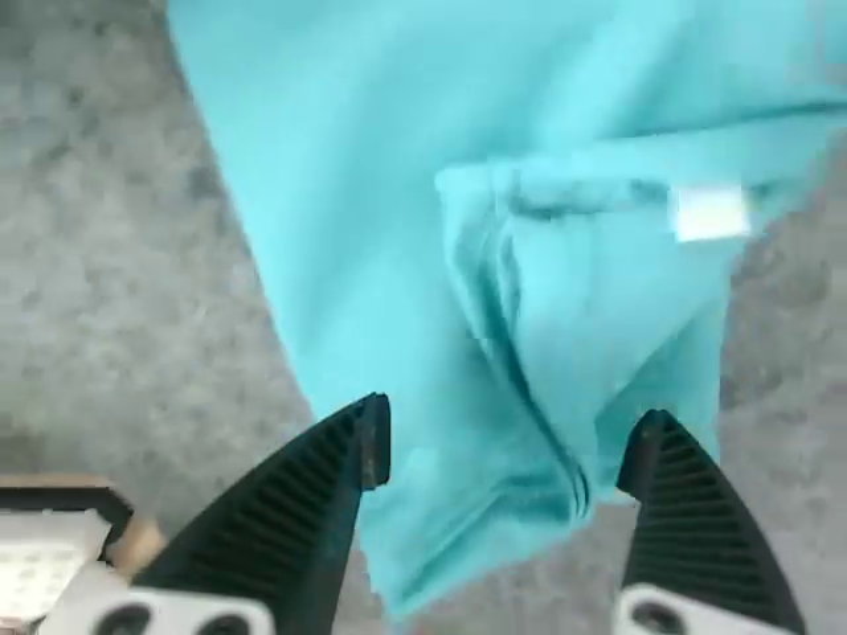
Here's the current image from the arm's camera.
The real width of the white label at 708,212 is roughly 0.014 m.
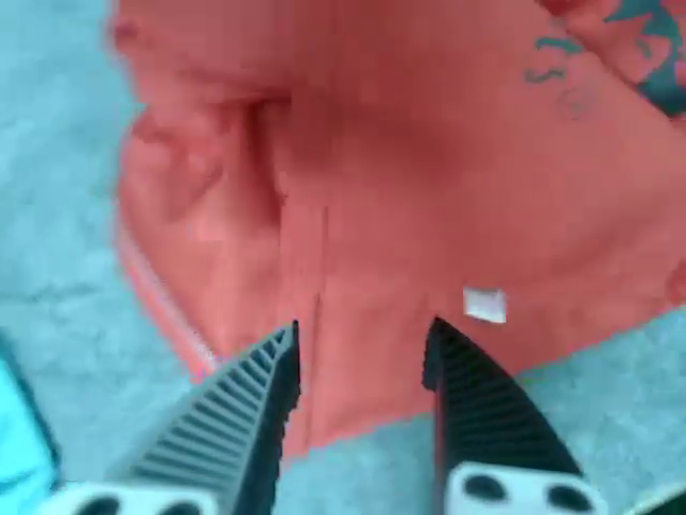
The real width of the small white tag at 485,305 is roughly 0.017 m.
